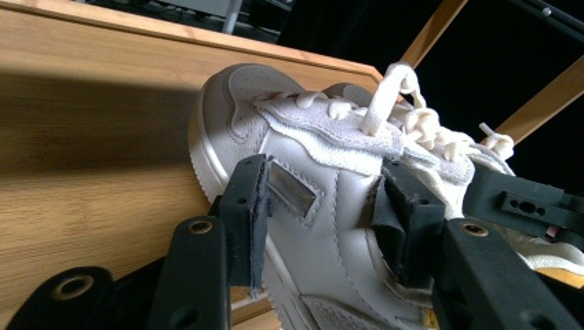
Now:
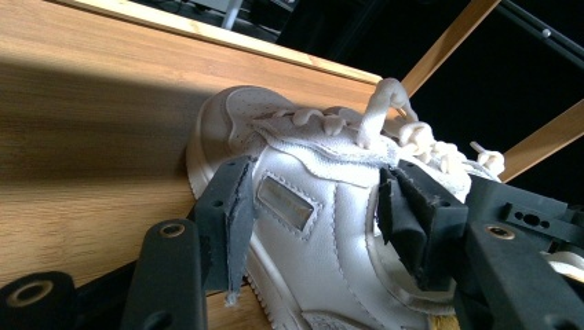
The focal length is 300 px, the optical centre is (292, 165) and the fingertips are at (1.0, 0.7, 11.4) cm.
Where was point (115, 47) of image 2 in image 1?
[118, 55]
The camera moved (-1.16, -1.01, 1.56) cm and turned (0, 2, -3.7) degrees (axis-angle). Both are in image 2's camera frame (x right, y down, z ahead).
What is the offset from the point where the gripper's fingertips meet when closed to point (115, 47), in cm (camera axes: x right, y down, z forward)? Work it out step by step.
Same point in image 1: (118, 55)
Lens distortion: small
Without the rotation = (118, 55) rotated by (0, -2, 3.7) degrees = (111, 41)
Parallax in y = 41 - 47 = -6 px, too small to triangulate
Estimated depth ≈ 17.7 cm
Right of the camera ≈ -10.6 cm
Down from the camera ≈ -7.0 cm
Offset = (right, down, depth) - fingertips = (-10.6, -7.0, 17.7) - (1.0, 0.7, 11.4) = (-11.6, -7.7, 6.3) cm
If I closed now, would that point be between the fingertips? no
